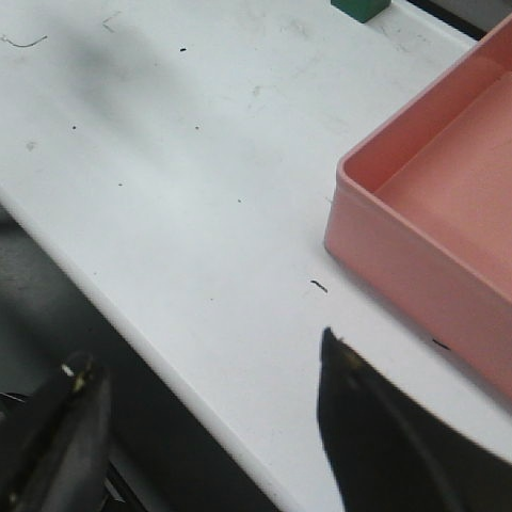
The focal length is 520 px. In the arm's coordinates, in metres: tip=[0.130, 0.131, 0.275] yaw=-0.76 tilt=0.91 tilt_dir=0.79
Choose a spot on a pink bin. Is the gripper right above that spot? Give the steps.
Pink bin: pixel (436, 218)
Where the gripper would land: (205, 508)
Error right in the picture: about 0.200 m
Error up in the picture: about 0.218 m
Picture right, in the arm's axes = (cos(yaw), sin(yaw)) = (cos(-0.76), sin(-0.76)) = (0.725, -0.689)
Picture up, in the arm's axes = (-sin(yaw), cos(yaw)) = (0.689, 0.725)
Move = error right * picture right + error up * picture up = 0.200 * (0.725, -0.689) + 0.218 * (0.689, 0.725) = (0.295, 0.020) m
Target = tip + move = (0.130, 0.131) + (0.295, 0.020) = (0.425, 0.151) m
Distance to move = sqrt(0.295^2 + 0.020^2) = 0.296 m
Lined up (within 0.02 m)? 0.296 >= 0.02, so no
